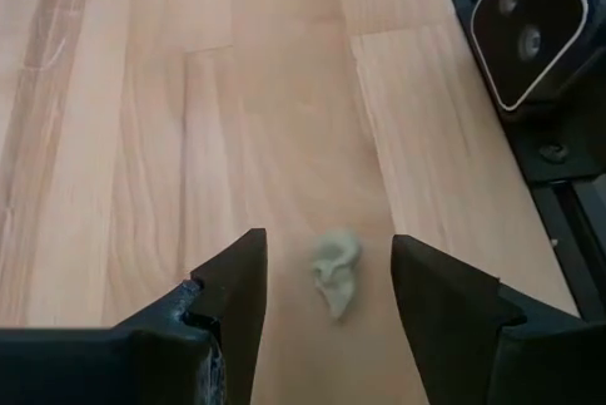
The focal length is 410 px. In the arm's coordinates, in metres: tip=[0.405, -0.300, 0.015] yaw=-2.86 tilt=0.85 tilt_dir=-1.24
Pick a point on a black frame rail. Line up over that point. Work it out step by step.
Black frame rail: at (599, 205)
Where the gripper would land: (325, 269)
Gap right in the picture ≈ 0.082 m
Gap up in the picture ≈ 0.017 m
Picture right, in the arm's axes = (cos(yaw), sin(yaw)) = (cos(-2.86), sin(-2.86)) = (-0.961, -0.278)
Picture up, in the arm's axes = (-sin(yaw), cos(yaw)) = (0.278, -0.961)
Move = gap right * picture right + gap up * picture up = 0.082 * (-0.961, -0.278) + 0.017 * (0.278, -0.961) = (-0.074, -0.039) m
Target = tip + move = (0.405, -0.300) + (-0.074, -0.039) = (0.331, -0.339) m
Length of the move = sqrt((-0.074)^2 + (-0.039)^2) = 0.084 m
Lined up before moving (within 0.02 m)? 0.084 >= 0.02, so no
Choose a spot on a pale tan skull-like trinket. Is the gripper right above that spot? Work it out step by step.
Pale tan skull-like trinket: at (337, 271)
Where the gripper would land: (325, 269)
Gap right in the picture ≈ 0.003 m
Gap up in the picture ≈ 0.000 m
Picture right, in the arm's axes = (cos(yaw), sin(yaw)) = (cos(-2.86), sin(-2.86)) = (-0.961, -0.278)
Picture up, in the arm's axes = (-sin(yaw), cos(yaw)) = (0.278, -0.961)
Move = gap right * picture right + gap up * picture up = 0.003 * (-0.961, -0.278) + 0.000 * (0.278, -0.961) = (-0.003, -0.001) m
Target = tip + move = (0.405, -0.300) + (-0.003, -0.001) = (0.402, -0.301) m
Length of the move = sqrt((-0.003)^2 + (-0.001)^2) = 0.003 m
Lined up (within 0.02 m)? 0.003 < 0.02, so yes
